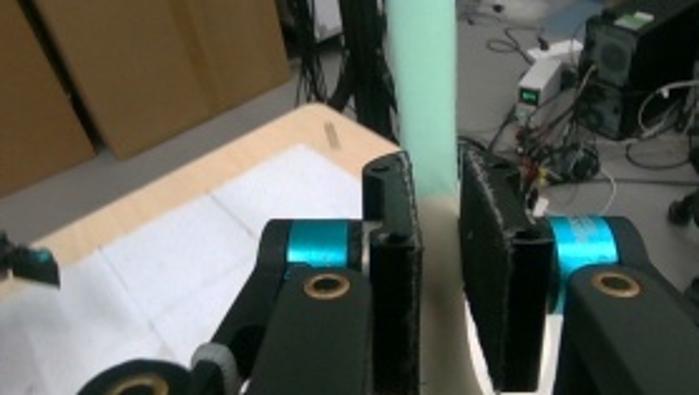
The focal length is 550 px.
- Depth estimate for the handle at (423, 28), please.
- That's 13.2 centimeters.
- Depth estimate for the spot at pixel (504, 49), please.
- That's 216.4 centimeters.
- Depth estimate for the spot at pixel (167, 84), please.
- That's 196.0 centimeters.
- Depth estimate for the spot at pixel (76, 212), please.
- That's 176.4 centimeters.
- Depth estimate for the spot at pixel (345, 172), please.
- That's 63.8 centimeters.
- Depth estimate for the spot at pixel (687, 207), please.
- That's 128.4 centimeters.
